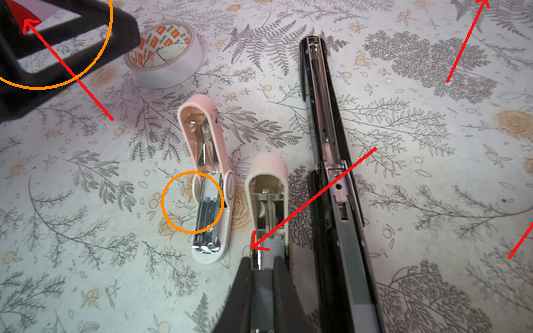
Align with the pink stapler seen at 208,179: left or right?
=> Left
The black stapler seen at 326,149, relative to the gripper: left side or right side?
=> Right
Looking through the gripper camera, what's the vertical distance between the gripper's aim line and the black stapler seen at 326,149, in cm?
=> Up: 3.1cm
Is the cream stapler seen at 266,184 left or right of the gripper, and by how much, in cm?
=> Right: 0.3cm
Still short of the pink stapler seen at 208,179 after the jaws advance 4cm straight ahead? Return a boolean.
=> True
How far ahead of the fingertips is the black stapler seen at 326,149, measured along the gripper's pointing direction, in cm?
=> 6.8cm
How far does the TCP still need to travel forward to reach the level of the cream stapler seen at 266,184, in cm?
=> 1.9cm
